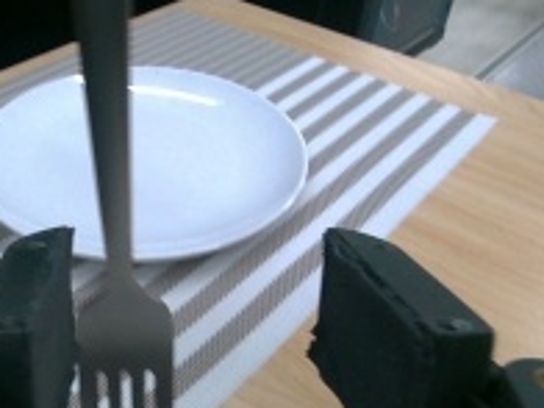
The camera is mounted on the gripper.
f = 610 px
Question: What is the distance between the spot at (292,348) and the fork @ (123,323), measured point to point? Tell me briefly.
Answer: Roughly 15.9 centimetres in a straight line.

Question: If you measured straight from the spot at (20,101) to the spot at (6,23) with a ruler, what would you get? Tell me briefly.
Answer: Straight line: 87.1 centimetres.

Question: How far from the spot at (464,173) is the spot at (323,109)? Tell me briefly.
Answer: I get 10.7 centimetres.

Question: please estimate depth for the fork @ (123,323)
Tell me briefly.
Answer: Depth: 12.9 centimetres.

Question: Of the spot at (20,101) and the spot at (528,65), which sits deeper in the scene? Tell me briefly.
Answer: The spot at (528,65) is further away.

